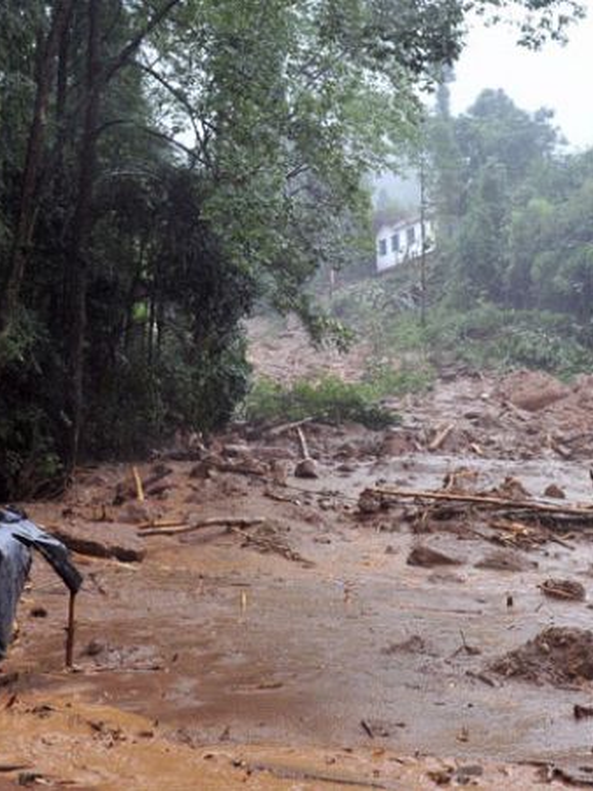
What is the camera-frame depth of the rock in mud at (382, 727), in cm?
583.6
